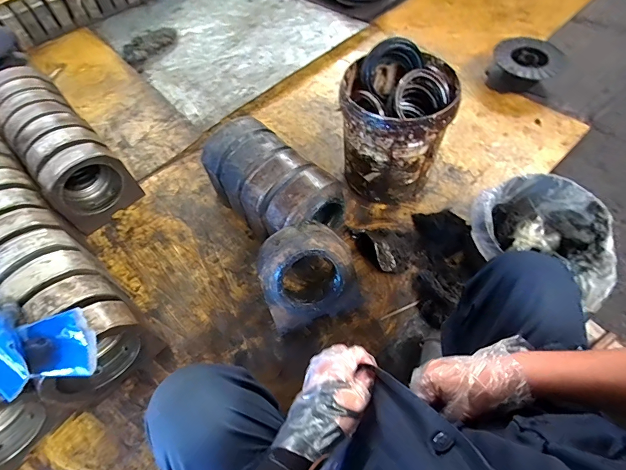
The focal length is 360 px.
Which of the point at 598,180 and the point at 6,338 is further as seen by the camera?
the point at 598,180

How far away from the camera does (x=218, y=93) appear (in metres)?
1.512

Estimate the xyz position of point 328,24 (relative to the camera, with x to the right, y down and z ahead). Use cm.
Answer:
(7.6, -101.2, 172.6)

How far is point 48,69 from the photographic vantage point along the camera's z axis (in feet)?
5.488

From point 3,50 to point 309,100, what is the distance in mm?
1280

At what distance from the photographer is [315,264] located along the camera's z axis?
1.053 m

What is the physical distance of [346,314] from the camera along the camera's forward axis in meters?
0.962

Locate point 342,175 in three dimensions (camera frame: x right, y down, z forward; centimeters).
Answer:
(10.0, -20.5, 123.4)

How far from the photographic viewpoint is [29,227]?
0.900 m

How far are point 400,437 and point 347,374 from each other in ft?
0.288

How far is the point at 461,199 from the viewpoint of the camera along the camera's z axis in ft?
3.916

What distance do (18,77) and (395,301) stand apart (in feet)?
4.903

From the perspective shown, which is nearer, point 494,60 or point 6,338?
point 6,338

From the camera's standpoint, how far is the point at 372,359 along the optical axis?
1.483 ft

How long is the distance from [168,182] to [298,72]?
79.8cm

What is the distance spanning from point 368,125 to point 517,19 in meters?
2.017

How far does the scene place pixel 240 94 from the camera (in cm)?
148.8

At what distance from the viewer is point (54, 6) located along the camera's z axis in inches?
68.91

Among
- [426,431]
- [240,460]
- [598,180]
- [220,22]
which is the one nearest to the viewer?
[426,431]

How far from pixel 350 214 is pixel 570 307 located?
726 millimetres

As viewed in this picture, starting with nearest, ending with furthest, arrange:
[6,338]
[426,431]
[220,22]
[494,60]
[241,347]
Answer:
1. [426,431]
2. [6,338]
3. [241,347]
4. [494,60]
5. [220,22]

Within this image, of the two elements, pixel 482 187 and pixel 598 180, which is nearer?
pixel 482 187

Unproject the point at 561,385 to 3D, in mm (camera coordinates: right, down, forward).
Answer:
(255, 154, 368)
